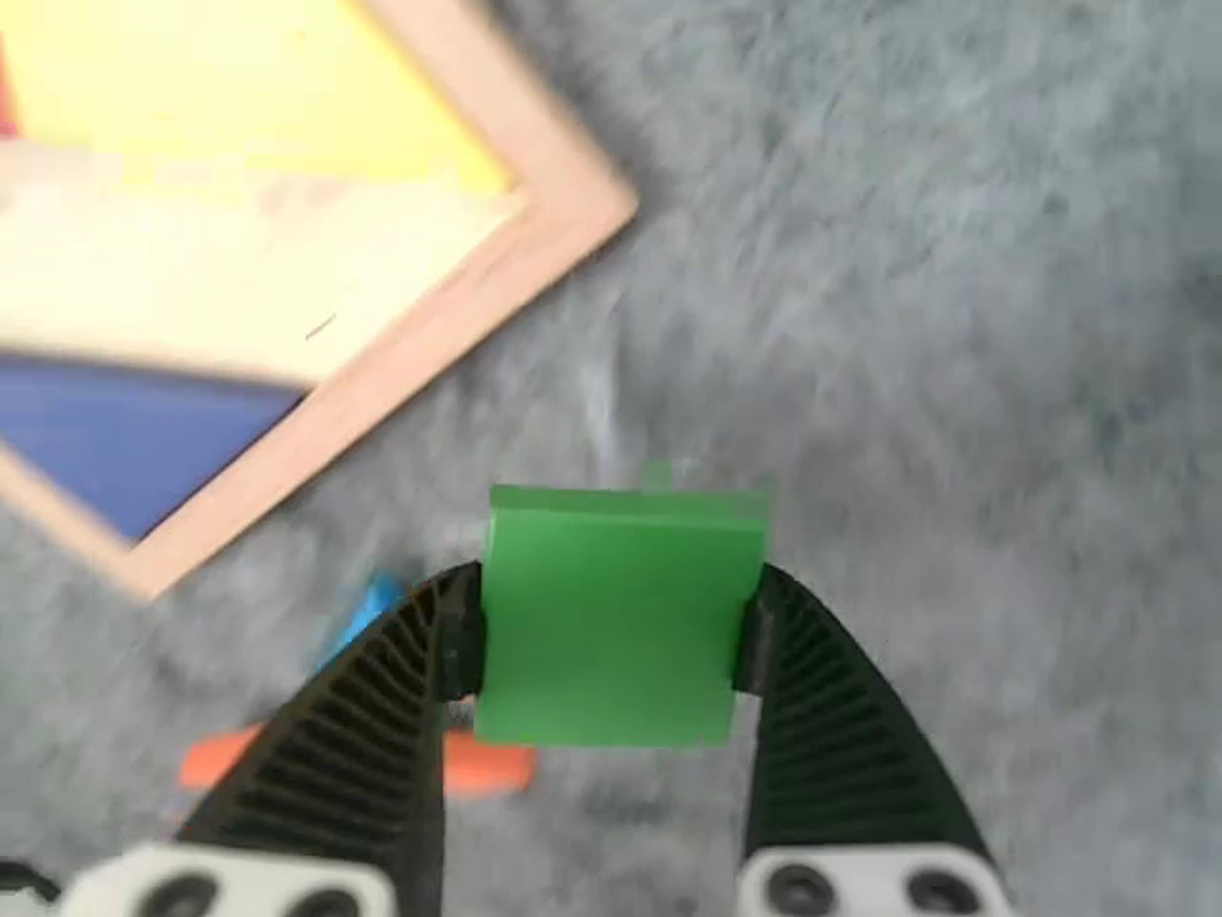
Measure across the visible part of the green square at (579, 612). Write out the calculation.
Actual size ≈ 3.6 cm
Edge pixels: (484, 608), (741, 620)
Size in pixels = sqrt((741 - 484)^2 + (620 - 608)^2) = 257 px
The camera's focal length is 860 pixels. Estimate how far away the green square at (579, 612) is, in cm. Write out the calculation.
Depth = focal length * actual size / size in pixels = 860 * 3.6 / 257 = 12.0 cm
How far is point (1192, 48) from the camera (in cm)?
11.8
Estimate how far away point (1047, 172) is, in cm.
12.8
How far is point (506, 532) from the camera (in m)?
0.115
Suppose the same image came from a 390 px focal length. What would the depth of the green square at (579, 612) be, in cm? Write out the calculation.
Depth = focal length * actual size / size in pixels = 390 * 3.6 / 257 = 5.5 cm
